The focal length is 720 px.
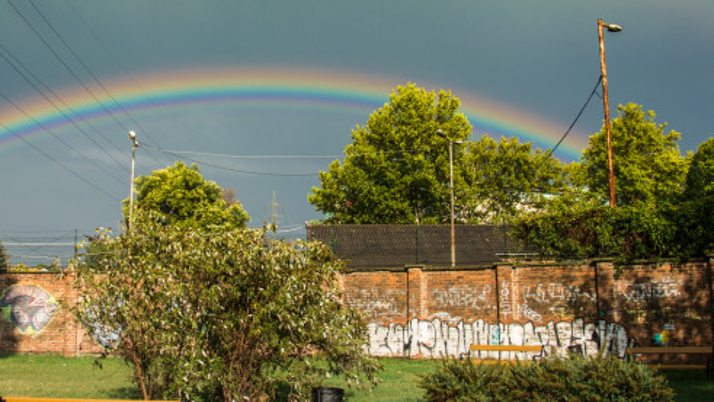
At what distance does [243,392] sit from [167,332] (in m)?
2.02

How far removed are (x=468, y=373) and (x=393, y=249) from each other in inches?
854

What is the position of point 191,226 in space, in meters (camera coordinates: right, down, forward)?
(-3.02, 0.47, 12.84)

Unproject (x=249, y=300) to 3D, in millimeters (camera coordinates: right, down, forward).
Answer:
(-1809, 1660, 11987)

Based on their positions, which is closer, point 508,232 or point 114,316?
point 114,316

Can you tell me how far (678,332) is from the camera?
831 inches

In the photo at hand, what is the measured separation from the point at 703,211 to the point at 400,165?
27.2 m

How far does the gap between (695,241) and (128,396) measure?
15912 millimetres

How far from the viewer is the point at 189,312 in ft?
37.5

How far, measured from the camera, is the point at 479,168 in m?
51.3

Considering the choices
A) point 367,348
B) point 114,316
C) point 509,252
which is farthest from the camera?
point 509,252

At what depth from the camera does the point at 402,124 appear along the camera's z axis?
48008mm

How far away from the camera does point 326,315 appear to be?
41.4 ft

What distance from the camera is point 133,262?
11.7 meters

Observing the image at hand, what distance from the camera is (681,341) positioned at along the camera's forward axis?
21.0m

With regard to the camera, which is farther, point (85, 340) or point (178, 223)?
point (85, 340)

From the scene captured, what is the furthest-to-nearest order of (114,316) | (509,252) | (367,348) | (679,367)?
(509,252) > (367,348) > (679,367) > (114,316)

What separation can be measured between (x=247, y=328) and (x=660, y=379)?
7.06 meters

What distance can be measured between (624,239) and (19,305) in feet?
66.3

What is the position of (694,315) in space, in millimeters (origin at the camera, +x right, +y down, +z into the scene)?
(9078, 3054, 21043)

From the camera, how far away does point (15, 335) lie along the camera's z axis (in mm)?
24594

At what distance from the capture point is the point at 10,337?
24.6 metres

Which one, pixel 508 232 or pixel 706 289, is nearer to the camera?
pixel 706 289
